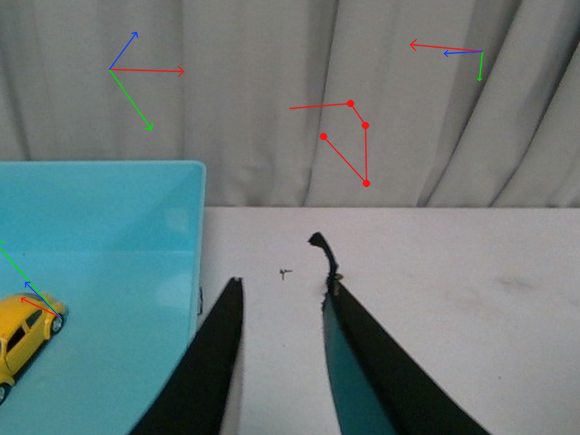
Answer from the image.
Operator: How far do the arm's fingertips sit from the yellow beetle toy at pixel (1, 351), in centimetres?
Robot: Approximately 32.2 centimeters.
